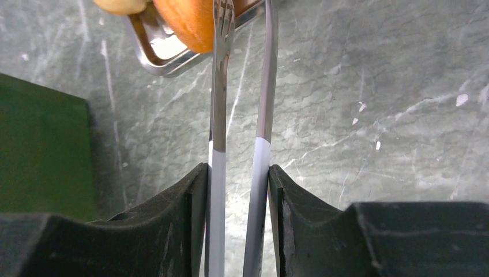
how far is the metal tray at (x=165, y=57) off the gripper centerline, left or right? Answer: Relative to the jaws, the side-to-side position of the metal tray is 10 centimeters to the left.
30 centimeters forward along the gripper axis — would that still leave it short of the metal tray? Answer yes or no. Answer: no
